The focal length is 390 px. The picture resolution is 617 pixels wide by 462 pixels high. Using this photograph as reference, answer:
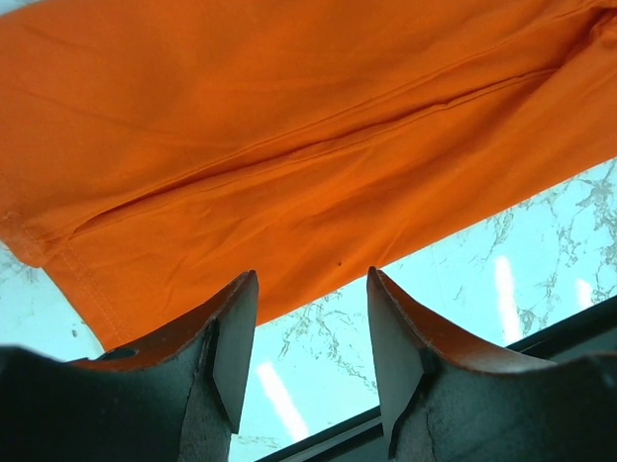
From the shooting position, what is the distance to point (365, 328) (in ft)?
1.008

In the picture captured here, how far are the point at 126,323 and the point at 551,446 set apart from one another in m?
0.263

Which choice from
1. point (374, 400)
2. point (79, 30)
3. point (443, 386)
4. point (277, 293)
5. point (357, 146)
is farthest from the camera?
point (374, 400)

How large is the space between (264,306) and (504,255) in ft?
0.643

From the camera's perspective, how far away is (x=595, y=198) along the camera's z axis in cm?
31.1

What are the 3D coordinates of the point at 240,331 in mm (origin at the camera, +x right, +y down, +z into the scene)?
(-20, 29, 114)

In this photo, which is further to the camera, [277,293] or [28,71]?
[277,293]

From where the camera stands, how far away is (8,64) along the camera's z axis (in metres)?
0.195

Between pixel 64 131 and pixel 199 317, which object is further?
pixel 64 131

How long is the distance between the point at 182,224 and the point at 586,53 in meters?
0.279

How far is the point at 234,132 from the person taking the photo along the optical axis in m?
0.229

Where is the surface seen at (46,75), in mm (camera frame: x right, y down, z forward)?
(-136, -80, 201)

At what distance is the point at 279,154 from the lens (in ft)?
0.792

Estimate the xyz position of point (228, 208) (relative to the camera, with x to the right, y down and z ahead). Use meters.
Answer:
(-0.050, -0.014, 0.244)

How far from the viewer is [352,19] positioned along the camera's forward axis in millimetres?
220

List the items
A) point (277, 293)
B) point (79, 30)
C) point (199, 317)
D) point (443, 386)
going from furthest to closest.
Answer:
1. point (277, 293)
2. point (79, 30)
3. point (199, 317)
4. point (443, 386)

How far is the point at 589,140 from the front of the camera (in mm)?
281

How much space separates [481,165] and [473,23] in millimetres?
92

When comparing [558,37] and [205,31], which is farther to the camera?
[558,37]

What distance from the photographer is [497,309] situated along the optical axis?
33.0cm

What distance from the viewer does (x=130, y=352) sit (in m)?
0.074

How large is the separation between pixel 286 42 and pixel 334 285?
0.160m
